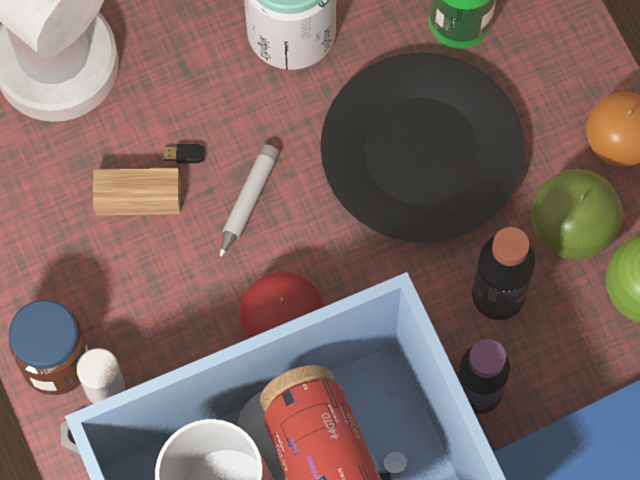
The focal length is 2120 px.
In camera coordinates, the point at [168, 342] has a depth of 6ft.
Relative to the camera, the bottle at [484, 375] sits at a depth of 6ft.
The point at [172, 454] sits 6ft from the camera.
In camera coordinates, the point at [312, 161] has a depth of 6ft.
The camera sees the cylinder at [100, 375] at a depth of 6ft.
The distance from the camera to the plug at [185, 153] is 6ft.
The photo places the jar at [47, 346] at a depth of 6ft.
